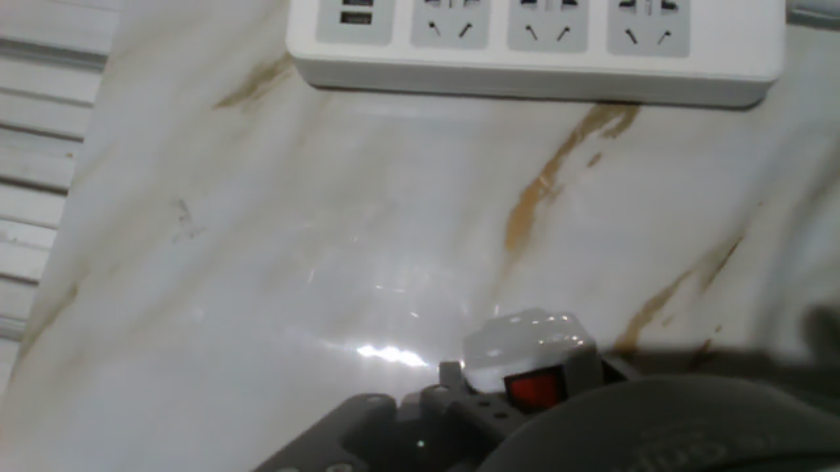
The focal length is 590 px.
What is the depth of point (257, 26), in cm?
30.0
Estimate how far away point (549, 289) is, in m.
0.265
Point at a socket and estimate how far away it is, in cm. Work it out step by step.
Location: (538, 47)
Opposite edges: (508, 26), (587, 26)
Span in the image = 587 - 508 = 79 px
Actual span ≈ 3.3 cm
Depth = focal length × actual span / span in the image = 590 × 3.3 / 79 = 24.6 cm
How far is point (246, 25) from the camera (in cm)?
30.1
